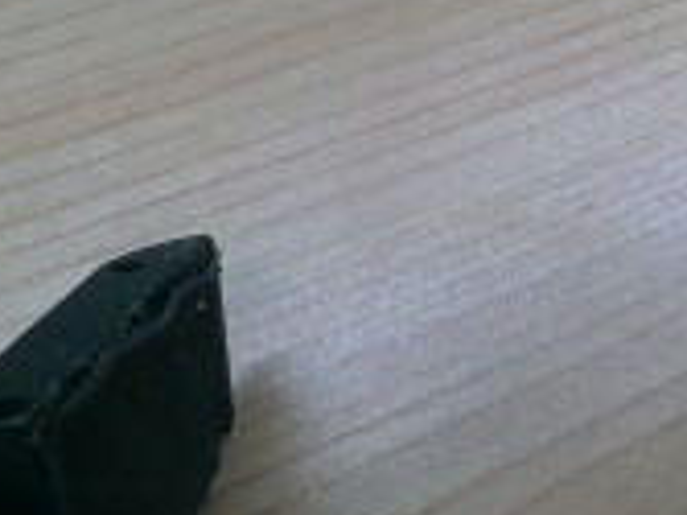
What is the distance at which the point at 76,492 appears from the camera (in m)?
0.07

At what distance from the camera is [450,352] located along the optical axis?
0.11m

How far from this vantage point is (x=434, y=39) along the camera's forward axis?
0.423 ft

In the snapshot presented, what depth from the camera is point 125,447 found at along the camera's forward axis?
0.07 m

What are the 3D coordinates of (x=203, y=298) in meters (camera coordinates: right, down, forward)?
(-0.013, 0.004, 0.087)

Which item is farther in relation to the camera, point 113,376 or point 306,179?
point 306,179

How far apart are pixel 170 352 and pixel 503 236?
0.05 m

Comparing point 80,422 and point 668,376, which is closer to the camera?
point 80,422

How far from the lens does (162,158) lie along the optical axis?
0.410 ft

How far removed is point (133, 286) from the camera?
0.273 ft

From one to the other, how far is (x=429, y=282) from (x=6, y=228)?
0.06m

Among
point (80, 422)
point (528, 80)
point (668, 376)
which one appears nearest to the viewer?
point (80, 422)

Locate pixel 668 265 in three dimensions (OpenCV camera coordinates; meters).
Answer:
(0.041, 0.001, 0.108)

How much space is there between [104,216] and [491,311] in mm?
52

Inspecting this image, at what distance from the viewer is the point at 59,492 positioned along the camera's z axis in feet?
0.22

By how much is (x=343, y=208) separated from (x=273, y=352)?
2.1cm

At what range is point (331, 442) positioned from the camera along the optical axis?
10.4 centimetres

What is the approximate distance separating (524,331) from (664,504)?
0.084 feet

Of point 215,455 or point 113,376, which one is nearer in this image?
point 113,376

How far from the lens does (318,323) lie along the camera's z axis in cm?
11.1

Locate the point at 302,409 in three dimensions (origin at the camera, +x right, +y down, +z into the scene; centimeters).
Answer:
(-0.4, 1.8, 10.6)

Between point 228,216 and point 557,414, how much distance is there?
0.05 meters

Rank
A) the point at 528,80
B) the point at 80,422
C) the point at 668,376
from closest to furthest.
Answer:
the point at 80,422, the point at 668,376, the point at 528,80
